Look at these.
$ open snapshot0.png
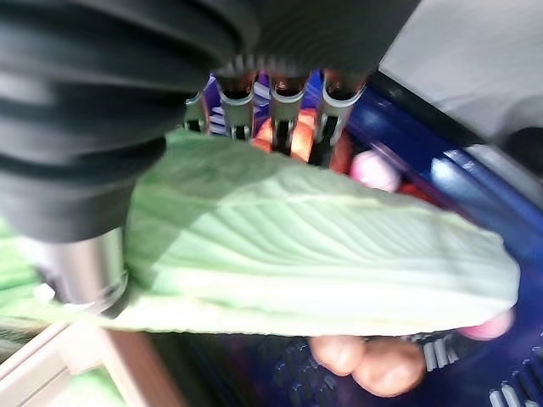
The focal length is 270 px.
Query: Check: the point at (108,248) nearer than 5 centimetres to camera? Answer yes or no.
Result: no
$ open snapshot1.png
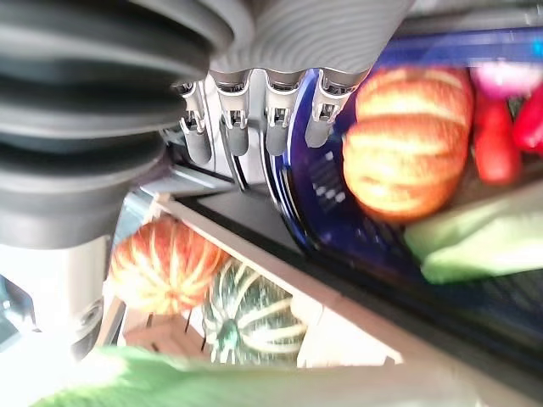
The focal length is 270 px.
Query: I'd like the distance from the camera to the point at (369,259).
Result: about 41.5 centimetres
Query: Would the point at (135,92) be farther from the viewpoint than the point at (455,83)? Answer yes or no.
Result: no
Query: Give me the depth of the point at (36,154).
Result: about 4.6 centimetres
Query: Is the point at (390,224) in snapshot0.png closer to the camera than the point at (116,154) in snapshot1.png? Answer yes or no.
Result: no
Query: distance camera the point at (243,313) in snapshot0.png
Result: about 11.0 centimetres
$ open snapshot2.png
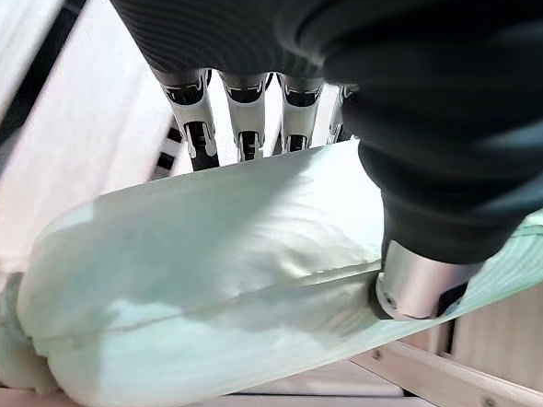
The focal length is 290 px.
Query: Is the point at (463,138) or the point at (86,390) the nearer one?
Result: the point at (463,138)
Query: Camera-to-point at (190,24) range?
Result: about 6.7 centimetres
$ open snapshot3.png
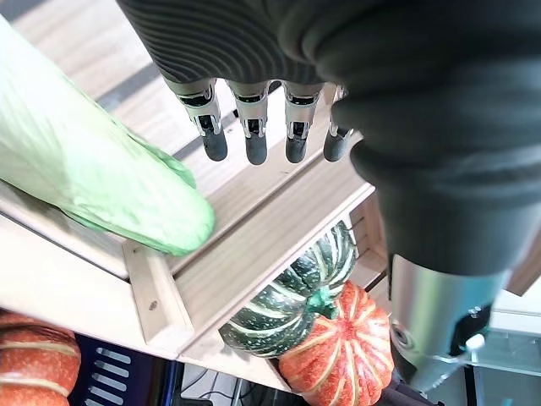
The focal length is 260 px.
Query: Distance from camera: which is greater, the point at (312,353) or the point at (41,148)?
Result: the point at (312,353)
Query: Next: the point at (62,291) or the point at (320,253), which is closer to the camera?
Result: the point at (62,291)
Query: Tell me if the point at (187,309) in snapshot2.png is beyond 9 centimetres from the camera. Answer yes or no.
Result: no
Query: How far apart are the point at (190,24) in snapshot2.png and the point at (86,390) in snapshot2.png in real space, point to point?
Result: about 8.9 centimetres
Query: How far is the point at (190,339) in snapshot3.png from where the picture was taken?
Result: about 21.4 centimetres
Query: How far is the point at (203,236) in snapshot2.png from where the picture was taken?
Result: about 6.9 centimetres
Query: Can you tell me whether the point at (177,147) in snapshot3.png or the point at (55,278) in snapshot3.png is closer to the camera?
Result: the point at (55,278) in snapshot3.png
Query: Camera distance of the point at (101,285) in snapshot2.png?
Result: about 7.4 centimetres
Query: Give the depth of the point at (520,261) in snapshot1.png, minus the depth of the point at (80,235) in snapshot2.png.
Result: 19.3 centimetres
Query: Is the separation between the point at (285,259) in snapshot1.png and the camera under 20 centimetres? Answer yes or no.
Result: no
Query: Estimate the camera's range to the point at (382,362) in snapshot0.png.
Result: about 35.6 centimetres
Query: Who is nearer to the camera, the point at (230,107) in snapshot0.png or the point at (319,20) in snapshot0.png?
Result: the point at (319,20) in snapshot0.png
